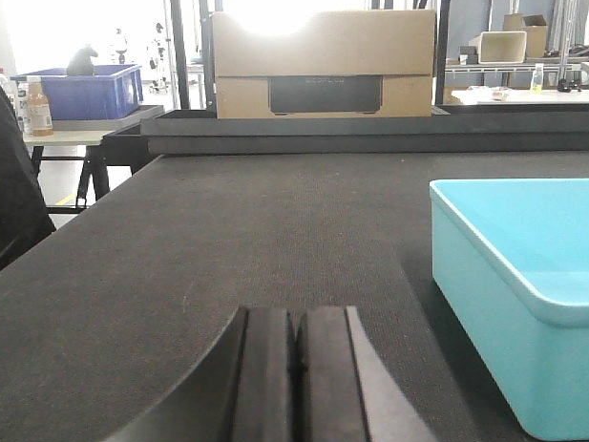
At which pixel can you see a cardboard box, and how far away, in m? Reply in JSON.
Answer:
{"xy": [322, 62], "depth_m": 1.096}

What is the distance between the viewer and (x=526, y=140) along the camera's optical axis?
3.389 ft

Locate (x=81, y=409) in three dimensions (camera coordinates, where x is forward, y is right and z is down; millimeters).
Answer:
(323, -144, 127)

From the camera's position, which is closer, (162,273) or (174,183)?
(162,273)

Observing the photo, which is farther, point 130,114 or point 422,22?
point 130,114

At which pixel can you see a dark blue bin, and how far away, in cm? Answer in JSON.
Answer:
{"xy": [83, 91], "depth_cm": 169.4}

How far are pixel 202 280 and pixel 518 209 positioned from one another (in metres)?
0.329

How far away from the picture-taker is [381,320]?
1.370 ft

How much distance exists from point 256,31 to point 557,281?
86.7 centimetres

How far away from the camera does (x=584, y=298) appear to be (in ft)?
1.468

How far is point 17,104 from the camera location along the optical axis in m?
1.582

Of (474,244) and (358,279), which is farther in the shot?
(358,279)

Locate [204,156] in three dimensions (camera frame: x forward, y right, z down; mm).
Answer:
(1106, -212, -154)

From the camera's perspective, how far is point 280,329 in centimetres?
9.6

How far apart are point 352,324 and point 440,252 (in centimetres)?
36.5

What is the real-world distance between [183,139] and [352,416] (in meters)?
1.067

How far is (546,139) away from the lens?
40.55 inches

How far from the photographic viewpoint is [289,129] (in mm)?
1060

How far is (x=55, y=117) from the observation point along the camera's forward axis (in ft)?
5.717
